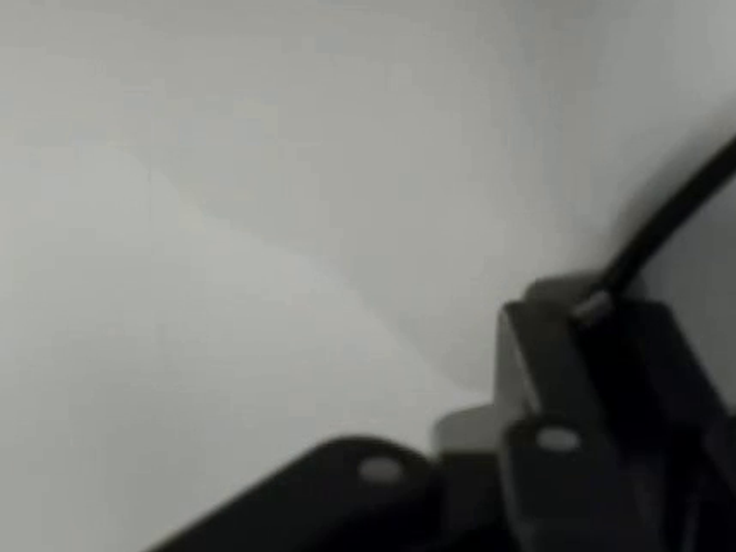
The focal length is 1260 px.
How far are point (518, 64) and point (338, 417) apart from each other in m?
0.058

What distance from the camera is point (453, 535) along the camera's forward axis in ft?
0.398

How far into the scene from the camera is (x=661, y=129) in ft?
0.537

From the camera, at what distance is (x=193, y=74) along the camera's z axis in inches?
6.59

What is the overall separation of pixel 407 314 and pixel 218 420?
0.033 m

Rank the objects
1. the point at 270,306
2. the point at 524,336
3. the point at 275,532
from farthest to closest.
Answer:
the point at 270,306 > the point at 524,336 > the point at 275,532

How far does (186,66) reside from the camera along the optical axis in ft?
0.548

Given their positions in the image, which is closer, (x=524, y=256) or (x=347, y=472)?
(x=347, y=472)

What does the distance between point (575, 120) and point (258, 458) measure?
69mm

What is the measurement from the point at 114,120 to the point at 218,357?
0.123 feet

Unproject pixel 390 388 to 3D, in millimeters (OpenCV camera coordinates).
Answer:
(3, 16, 182)

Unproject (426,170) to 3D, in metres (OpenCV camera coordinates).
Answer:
(0.008, -0.014, 0.169)

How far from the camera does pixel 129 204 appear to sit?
0.176 meters

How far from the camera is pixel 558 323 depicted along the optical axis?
0.524ft

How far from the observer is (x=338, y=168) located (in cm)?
17.0

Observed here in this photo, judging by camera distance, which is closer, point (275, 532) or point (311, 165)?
point (275, 532)

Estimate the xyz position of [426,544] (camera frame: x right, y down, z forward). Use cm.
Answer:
(0.6, 2.5, 12.0)

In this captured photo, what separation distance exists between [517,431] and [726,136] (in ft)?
0.185

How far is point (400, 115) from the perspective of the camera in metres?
0.167

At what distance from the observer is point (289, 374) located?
18.3 cm

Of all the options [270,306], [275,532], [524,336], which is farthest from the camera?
[270,306]

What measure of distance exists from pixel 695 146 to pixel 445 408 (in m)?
0.052
